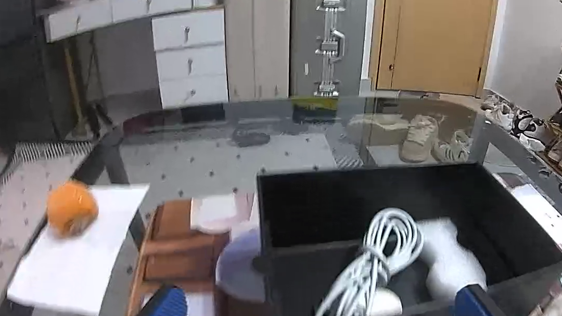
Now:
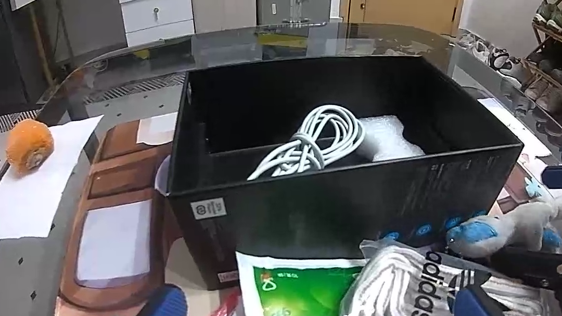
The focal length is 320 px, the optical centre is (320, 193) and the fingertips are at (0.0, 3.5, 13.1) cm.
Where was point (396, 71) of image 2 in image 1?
[451, 175]
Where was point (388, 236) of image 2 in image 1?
out of view
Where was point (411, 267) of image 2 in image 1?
out of view
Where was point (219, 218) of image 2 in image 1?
out of view
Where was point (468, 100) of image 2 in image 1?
[518, 211]
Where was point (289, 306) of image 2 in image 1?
out of view
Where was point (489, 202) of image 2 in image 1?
[533, 306]
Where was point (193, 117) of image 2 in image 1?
[263, 221]
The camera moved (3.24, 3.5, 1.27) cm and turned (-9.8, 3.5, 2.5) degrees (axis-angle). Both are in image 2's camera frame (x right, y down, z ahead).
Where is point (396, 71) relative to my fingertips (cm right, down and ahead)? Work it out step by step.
Match in image 1: (451, 175)
Lens distortion: too large to triangulate
Depth ~ 22.8 cm
Right of the camera ~ 5.8 cm
Down from the camera ~ -9.4 cm
Offset = (right, down, depth) - fingertips = (5.8, -9.4, 22.8) - (0.0, 3.5, 13.1) = (5.8, -12.9, 9.7) cm
Between the fingers? no
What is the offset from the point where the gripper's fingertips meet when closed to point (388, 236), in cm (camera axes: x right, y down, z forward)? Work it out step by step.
Match in image 1: out of view, so can't triangulate
Depth ~ 17.0 cm
Right of the camera = (x - centre x) * depth / focal length = (388 - 320) * 17.0 / 320 = 3.6 cm
Down from the camera = (y - centre y) * depth / focal length = (236 - 193) * 17.0 / 320 = 2.3 cm
Offset = (right, down, depth) - fingertips = (3.6, 2.3, 17.0) - (0.0, 3.5, 13.1) = (3.6, -1.2, 3.9) cm
Between the fingers? no
